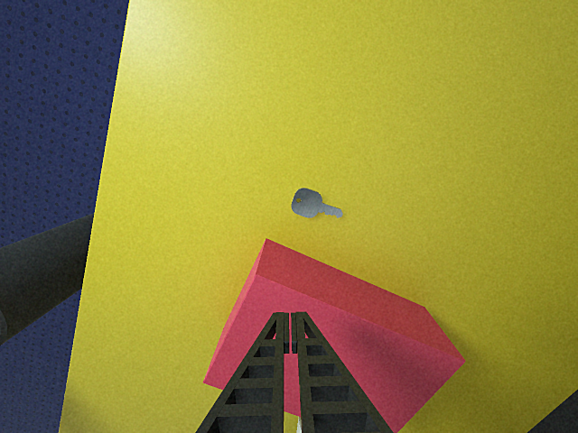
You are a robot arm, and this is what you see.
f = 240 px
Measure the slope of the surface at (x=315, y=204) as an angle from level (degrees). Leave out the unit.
1
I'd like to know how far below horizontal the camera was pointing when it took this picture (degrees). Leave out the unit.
72
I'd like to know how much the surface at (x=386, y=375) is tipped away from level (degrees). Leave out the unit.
0
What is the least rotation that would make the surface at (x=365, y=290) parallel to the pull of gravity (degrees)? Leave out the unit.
0
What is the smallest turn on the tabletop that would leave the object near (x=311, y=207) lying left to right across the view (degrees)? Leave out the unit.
19
